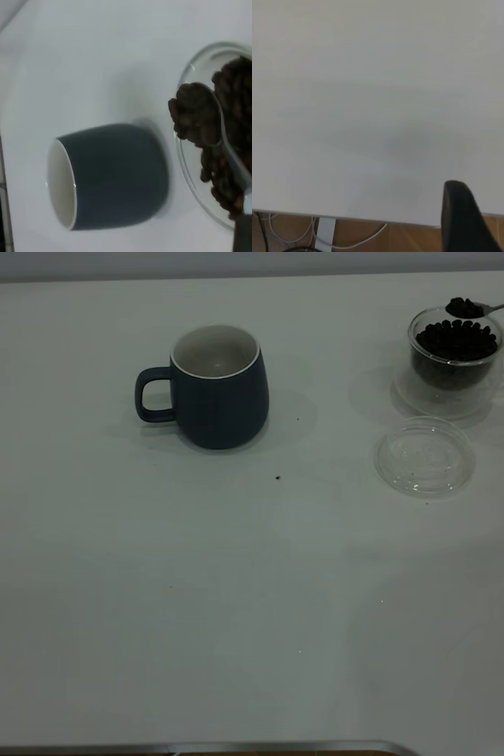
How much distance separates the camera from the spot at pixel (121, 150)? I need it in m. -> 0.402 m
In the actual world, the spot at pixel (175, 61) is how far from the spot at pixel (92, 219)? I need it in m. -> 0.145 m
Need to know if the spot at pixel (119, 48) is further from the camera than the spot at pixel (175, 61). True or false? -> True
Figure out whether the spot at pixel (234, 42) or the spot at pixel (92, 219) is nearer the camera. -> The spot at pixel (234, 42)
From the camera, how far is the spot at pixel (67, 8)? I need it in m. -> 0.592 m
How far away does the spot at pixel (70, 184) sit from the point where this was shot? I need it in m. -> 0.416 m
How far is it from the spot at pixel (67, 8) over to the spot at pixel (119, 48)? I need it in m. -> 0.148 m
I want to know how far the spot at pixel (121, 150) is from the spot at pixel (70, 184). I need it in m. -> 0.055 m
